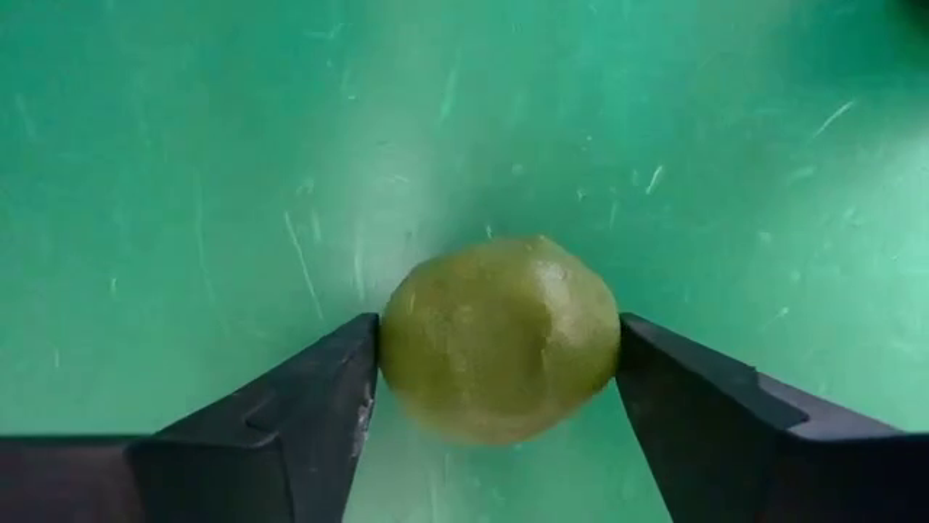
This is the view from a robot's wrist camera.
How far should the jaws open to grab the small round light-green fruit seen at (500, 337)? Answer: approx. 50mm
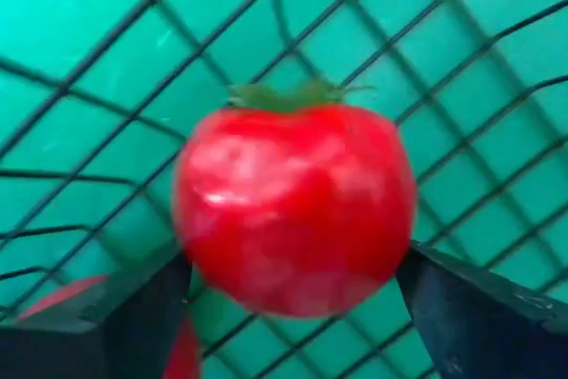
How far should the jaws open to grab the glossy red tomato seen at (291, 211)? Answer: approx. 61mm
